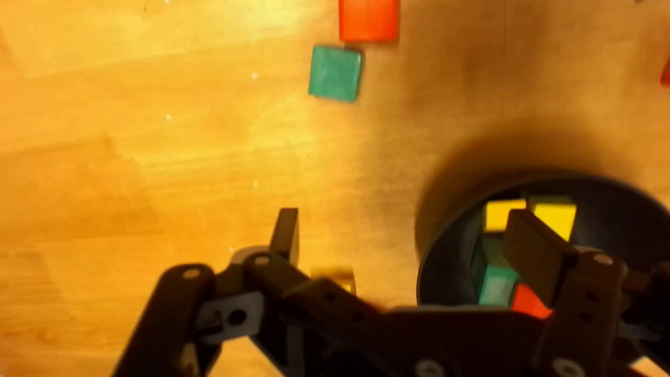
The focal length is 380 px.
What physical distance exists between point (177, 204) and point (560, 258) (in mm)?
313

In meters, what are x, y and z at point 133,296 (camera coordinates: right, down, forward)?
(-0.212, 0.111, 0.401)

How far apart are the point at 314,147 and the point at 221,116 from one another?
0.262ft

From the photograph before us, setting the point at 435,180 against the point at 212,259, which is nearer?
the point at 435,180

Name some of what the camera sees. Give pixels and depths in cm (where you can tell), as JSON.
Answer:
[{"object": "blurred yellow block", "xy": [333, 274]}, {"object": "black bowl", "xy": [622, 209], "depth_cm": 26.5}, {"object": "red-orange block", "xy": [368, 20], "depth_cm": 24.3}, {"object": "teal block", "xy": [497, 288], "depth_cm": 28.7}]

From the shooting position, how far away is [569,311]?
0.086 metres

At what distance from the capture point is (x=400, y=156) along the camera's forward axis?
303 millimetres

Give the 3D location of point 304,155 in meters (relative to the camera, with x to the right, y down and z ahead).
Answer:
(-0.027, -0.029, 0.314)

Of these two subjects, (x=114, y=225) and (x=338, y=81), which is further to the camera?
(x=114, y=225)

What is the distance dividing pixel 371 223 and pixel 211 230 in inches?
5.85

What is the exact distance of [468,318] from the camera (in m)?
0.093

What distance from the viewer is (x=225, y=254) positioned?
0.364 meters

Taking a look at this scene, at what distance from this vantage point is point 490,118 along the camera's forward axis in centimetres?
28.2

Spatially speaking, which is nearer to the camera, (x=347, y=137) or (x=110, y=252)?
(x=347, y=137)

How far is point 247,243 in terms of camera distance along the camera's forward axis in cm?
35.6

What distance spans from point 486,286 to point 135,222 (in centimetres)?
31.5

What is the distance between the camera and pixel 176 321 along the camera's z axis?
8.8cm

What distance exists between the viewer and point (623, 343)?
268 mm
